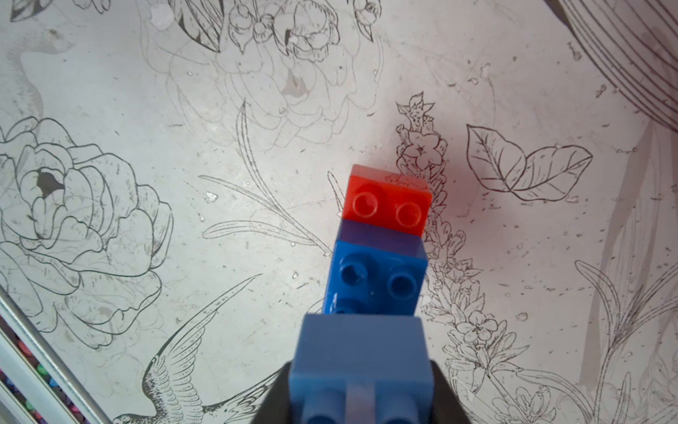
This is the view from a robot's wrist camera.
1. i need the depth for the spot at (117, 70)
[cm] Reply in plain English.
The z-distance from the camera to the spot at (117, 70) is 17.8cm.
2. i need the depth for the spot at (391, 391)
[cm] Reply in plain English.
The z-distance from the camera to the spot at (391, 391) is 7.5cm.
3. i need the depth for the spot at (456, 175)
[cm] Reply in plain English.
The z-distance from the camera to the spot at (456, 175) is 17.6cm.
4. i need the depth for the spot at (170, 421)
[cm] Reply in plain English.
The z-distance from the camera to the spot at (170, 421) is 25.5cm.
